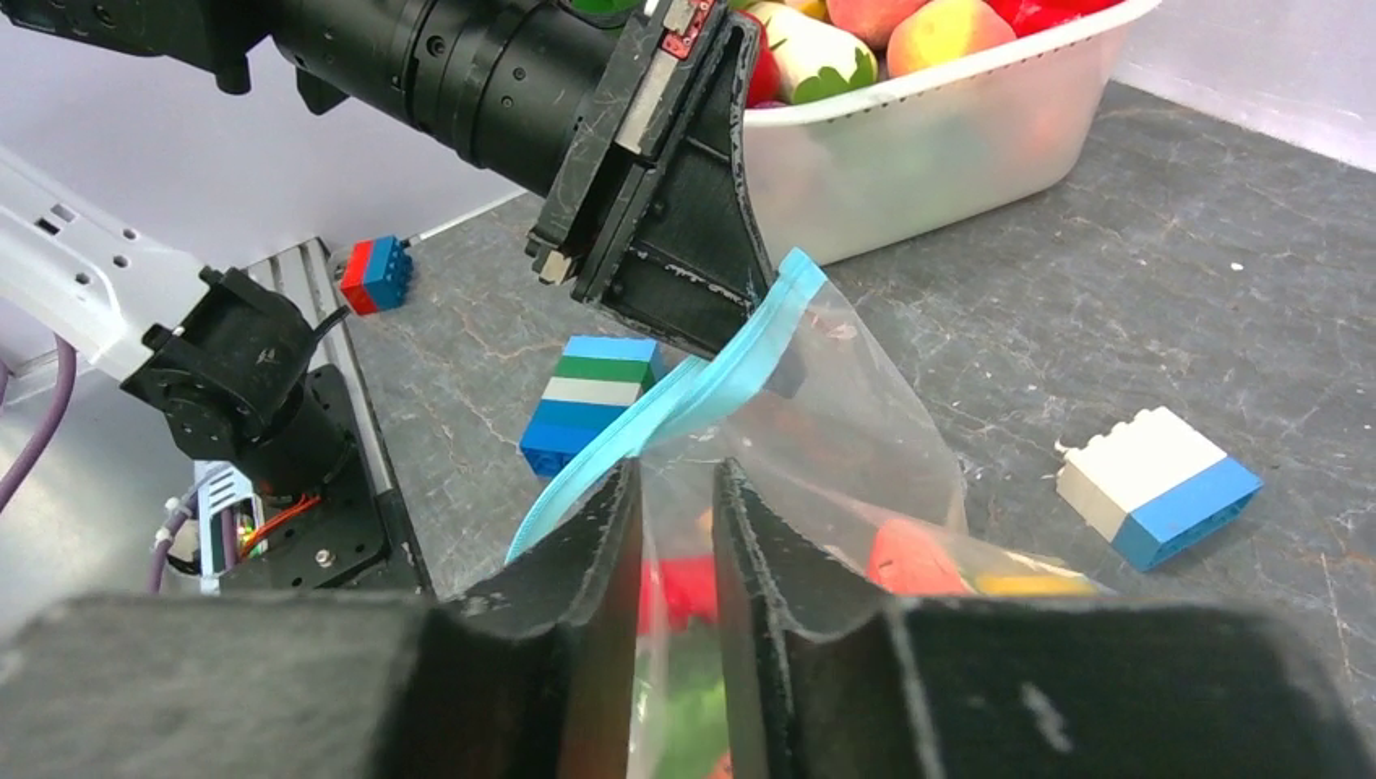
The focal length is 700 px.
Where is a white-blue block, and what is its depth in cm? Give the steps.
Pixel: (1154, 486)
Opposite edges: (1102, 533), (1199, 436)
Size in pixels = sqrt((1199 - 1102)^2 + (533 - 436)^2) = 137 px
True size ≈ 7.0 cm
Depth = focal length * true size / size in pixels = 700 * 7.0 / 137 = 35.8 cm
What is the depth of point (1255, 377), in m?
0.408
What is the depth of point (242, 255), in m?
0.676
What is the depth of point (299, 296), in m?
0.634
